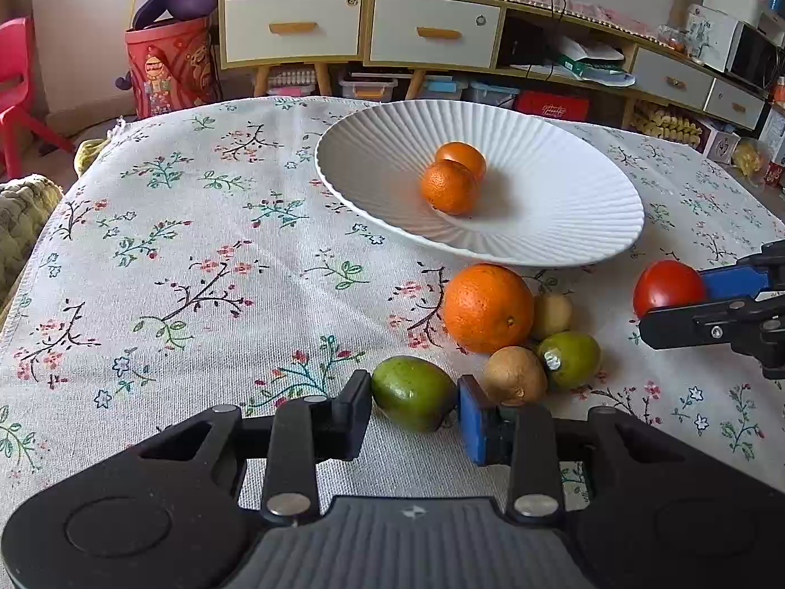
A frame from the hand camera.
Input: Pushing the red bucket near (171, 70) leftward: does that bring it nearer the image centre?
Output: no
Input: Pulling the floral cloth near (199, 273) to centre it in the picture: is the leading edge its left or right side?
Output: right
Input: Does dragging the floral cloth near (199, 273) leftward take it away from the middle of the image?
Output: yes
